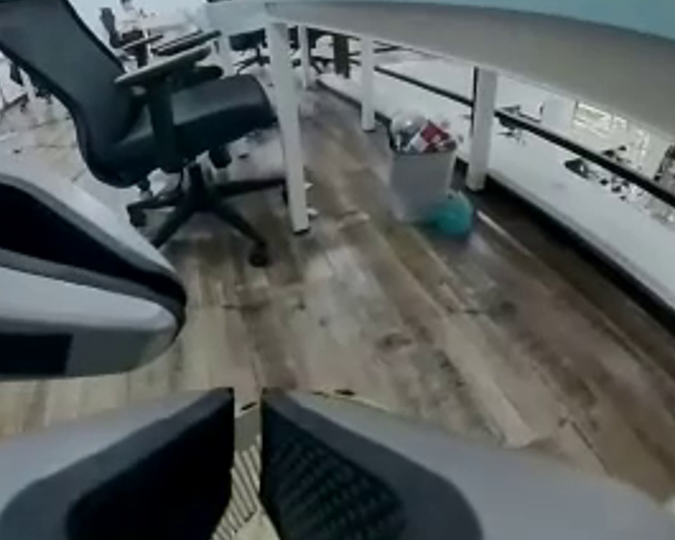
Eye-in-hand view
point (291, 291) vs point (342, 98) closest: point (291, 291)
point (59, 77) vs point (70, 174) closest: point (59, 77)
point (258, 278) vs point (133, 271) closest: point (133, 271)
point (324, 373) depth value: 34.6 inches
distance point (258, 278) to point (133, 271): 40.1 inches
